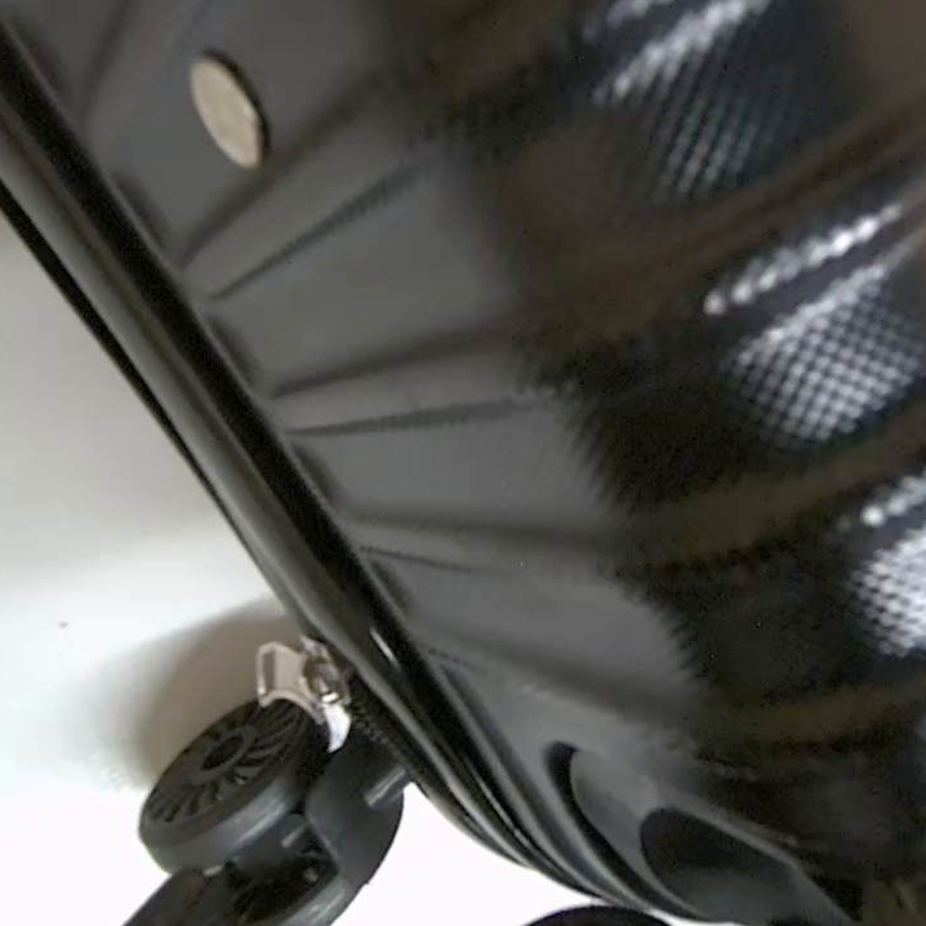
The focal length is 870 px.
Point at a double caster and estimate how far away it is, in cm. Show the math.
Pixel: (274, 802)
Edge pixels: (197, 736), (371, 876)
Size in the image = √((371 − 197)² + (876 − 736)²) = 223 px
Real size ≈ 5.9 cm
Depth = focal length × real size / size in the image = 870 × 5.9 / 223 = 23.0 cm
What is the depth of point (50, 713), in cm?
22.8
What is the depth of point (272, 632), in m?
0.256
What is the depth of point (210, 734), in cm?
23.8
